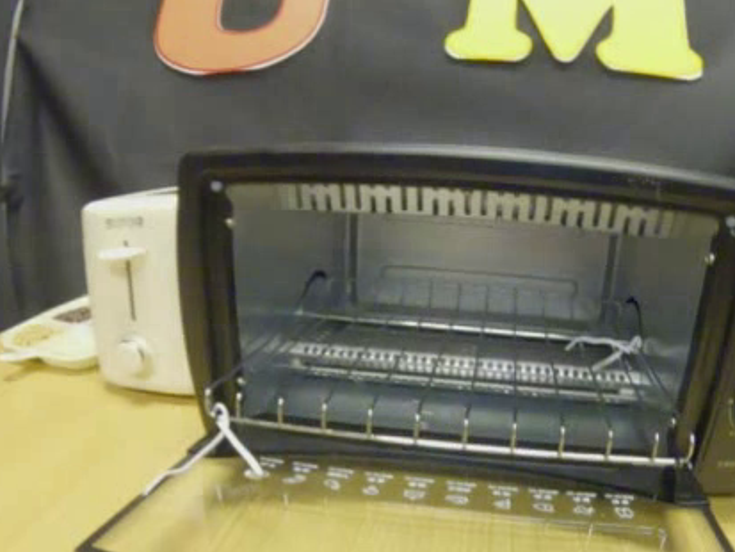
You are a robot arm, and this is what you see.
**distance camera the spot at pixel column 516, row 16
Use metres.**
around 0.584 metres

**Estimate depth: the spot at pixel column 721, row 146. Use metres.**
around 0.539 metres

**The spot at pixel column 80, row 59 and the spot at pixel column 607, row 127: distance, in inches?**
around 26.8 inches

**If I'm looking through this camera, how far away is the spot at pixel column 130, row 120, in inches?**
around 26.7 inches

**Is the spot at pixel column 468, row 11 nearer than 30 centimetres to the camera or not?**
no

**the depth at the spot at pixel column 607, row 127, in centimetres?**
around 57.1 centimetres

